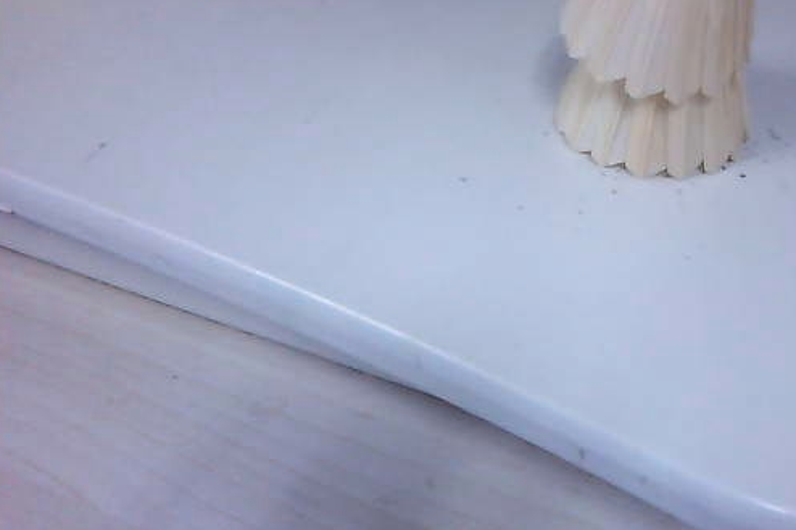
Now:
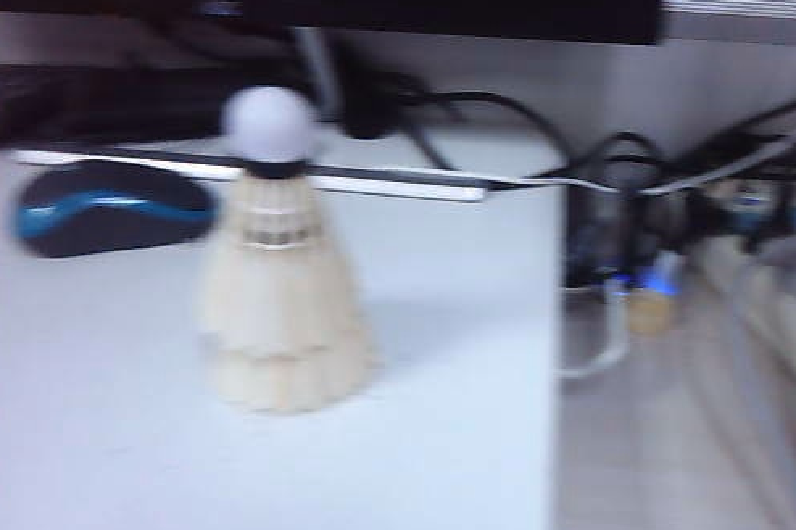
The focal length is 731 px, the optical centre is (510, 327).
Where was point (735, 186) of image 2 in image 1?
out of view
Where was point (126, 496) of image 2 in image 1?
[473, 227]
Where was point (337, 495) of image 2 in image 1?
[709, 278]
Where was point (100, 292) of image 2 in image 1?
[425, 7]
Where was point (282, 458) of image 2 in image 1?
[640, 223]
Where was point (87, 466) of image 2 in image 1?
[429, 187]
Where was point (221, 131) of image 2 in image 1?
out of view
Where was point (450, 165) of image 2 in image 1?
out of view
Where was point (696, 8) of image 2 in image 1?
out of view
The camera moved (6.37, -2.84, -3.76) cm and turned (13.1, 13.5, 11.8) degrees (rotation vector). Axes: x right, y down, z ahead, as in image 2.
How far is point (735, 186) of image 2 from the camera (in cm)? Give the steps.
Match in image 1: out of view, so can't triangulate
Depth by eye ≈ 51.8 cm
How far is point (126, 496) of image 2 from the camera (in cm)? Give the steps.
Match in image 1: (473, 227)
Lens distortion: small
With the camera's turn undone = (473, 227) rotated by (-13.1, -13.5, -11.8) degrees = (293, 422)
Shift in x = 293 − 126 = 167 px
Pixels from centre = 293 − 510 = -217 px
Depth = (focal length × move right − pixels from centre × move ahead) ÷ shift = (731 × 6.37 − (-217) × (-3.76)) ÷ 167 = (4656.47 − 815.92) ÷ 167 = 3840.55 ÷ 167 = 23.0 cm
